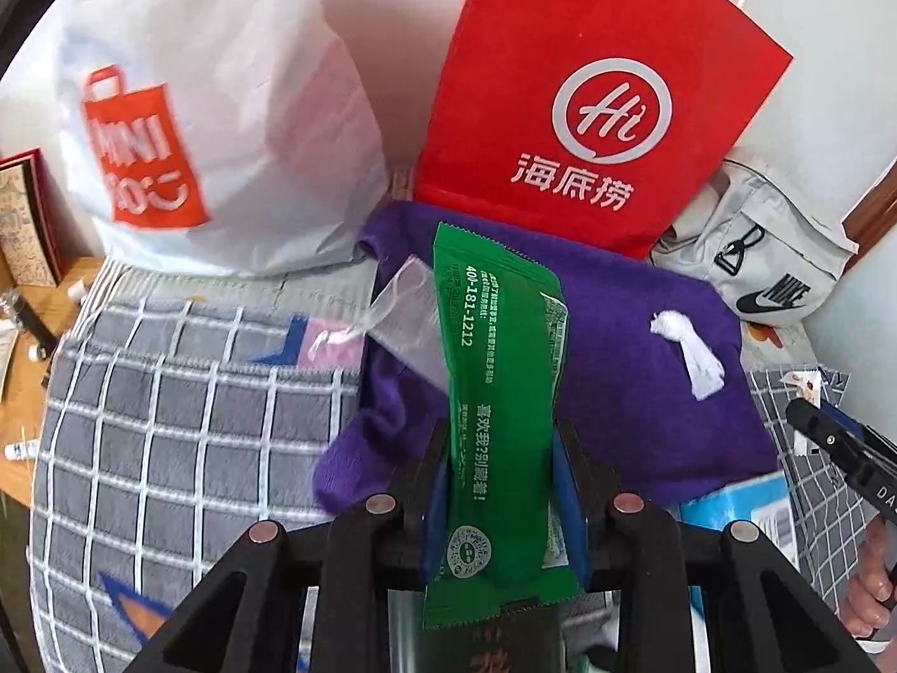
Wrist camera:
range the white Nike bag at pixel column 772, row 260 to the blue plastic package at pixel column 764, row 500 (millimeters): 260
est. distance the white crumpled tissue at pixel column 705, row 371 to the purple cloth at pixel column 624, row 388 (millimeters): 90
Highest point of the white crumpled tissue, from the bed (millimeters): 28
